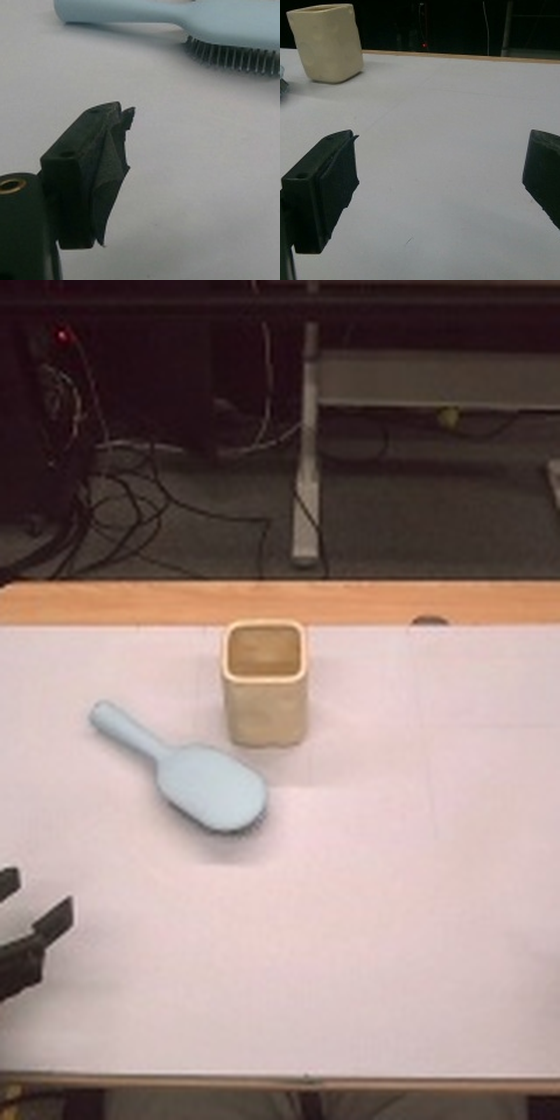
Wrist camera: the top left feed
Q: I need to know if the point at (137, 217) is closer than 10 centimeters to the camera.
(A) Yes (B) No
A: (B) No
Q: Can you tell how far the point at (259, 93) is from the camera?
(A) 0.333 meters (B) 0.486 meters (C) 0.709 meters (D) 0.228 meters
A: (D) 0.228 meters
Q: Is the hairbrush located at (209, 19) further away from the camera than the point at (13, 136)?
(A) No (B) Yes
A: (B) Yes
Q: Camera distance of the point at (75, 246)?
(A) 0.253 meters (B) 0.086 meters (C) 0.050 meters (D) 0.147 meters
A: (B) 0.086 meters
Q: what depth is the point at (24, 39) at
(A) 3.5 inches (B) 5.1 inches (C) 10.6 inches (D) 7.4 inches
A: (C) 10.6 inches
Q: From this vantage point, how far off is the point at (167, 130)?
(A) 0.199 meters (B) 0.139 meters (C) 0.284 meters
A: (A) 0.199 meters
